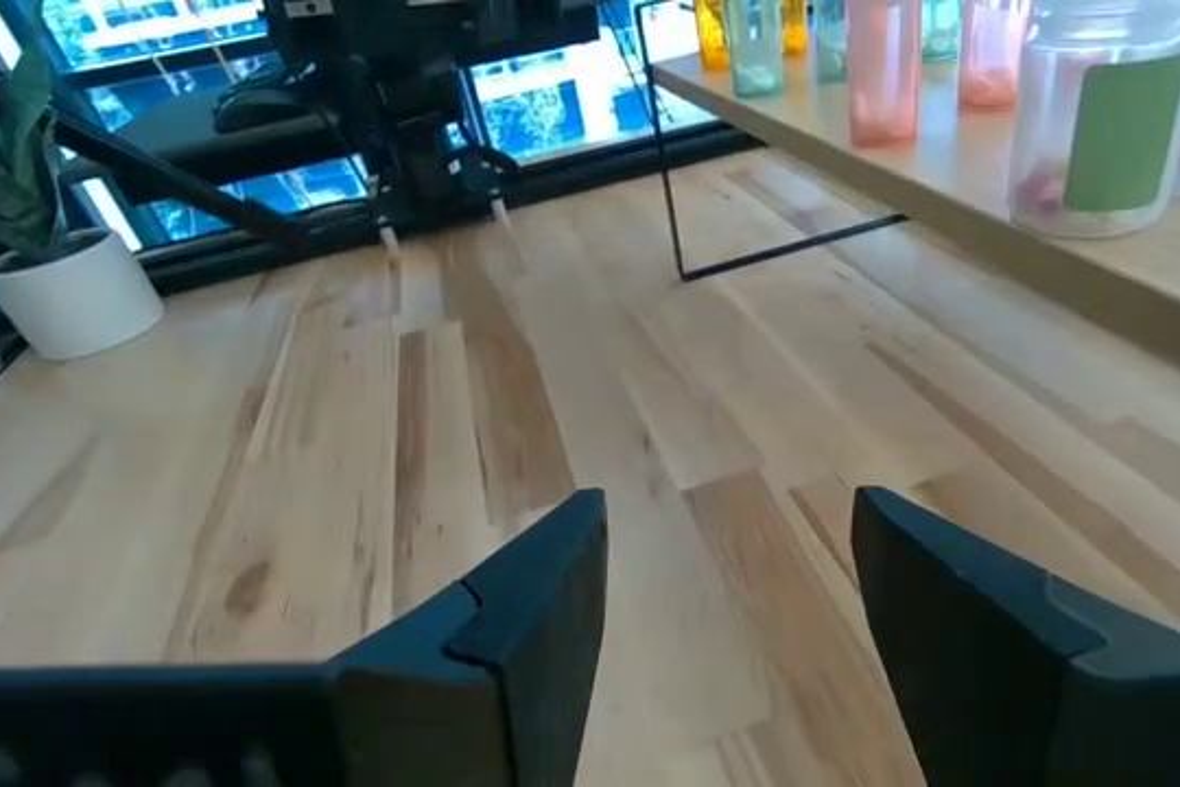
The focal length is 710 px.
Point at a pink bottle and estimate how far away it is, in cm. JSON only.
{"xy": [870, 88], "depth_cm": 22.7}
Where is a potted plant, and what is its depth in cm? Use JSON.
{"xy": [71, 287], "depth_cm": 53.8}
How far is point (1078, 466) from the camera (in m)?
0.306
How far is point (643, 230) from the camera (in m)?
0.607
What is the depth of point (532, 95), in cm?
167.8
